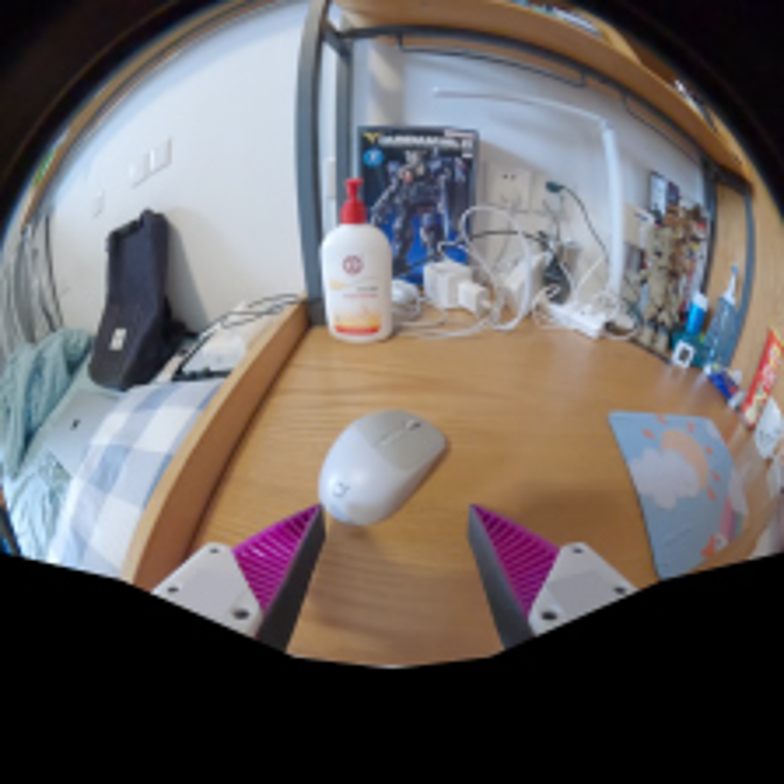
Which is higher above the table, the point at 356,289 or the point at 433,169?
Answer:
The point at 433,169
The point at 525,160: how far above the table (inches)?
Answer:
10.8 inches
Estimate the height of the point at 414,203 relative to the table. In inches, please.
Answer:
6.5 inches
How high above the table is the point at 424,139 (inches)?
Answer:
11.1 inches
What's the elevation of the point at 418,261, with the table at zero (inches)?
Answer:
2.4 inches
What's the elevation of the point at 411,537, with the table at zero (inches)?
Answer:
0.0 inches
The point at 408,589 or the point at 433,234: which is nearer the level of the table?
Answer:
The point at 408,589
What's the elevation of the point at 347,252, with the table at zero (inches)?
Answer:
4.8 inches
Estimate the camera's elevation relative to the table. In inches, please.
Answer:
8.0 inches
